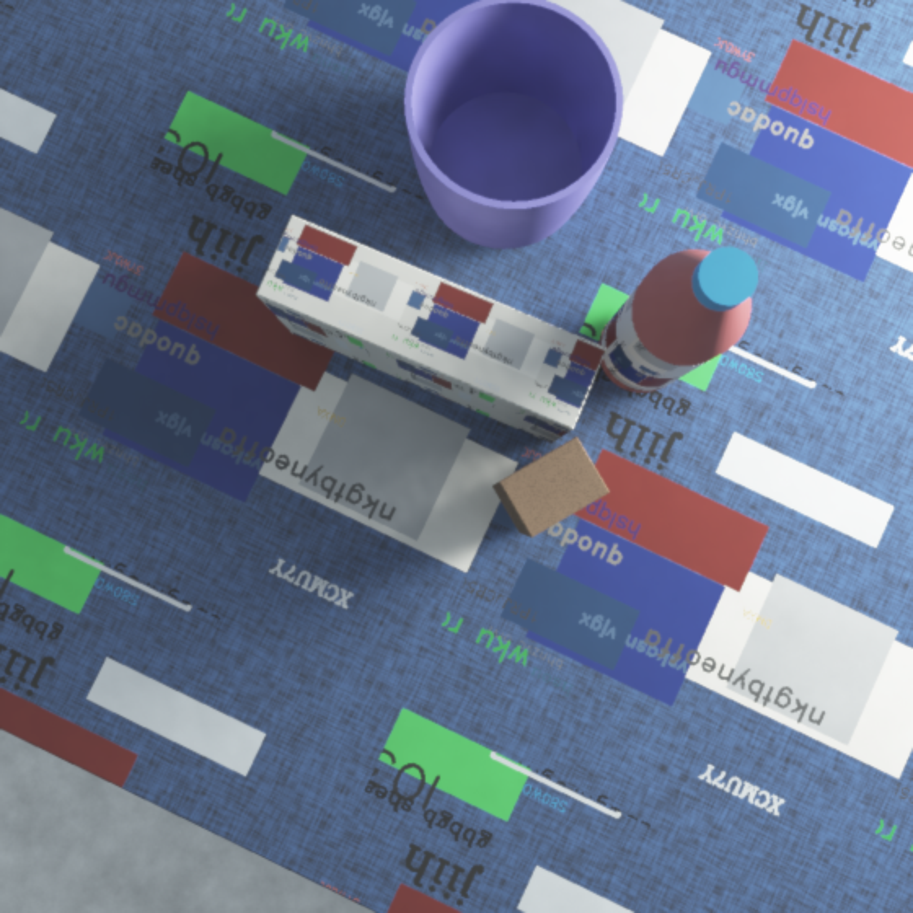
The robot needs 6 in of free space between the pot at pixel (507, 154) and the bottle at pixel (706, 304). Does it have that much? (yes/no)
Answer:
No.
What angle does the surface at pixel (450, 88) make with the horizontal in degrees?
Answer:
84°.
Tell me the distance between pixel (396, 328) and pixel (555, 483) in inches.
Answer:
5 in.
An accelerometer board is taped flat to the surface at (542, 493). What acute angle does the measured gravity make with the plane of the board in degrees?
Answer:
90°.
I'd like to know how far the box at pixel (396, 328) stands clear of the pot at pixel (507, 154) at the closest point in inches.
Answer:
2 in.
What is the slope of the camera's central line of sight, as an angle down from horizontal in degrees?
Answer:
87°.
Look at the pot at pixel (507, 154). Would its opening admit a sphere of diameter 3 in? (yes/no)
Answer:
Yes.
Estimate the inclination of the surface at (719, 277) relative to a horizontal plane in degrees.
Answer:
0°.
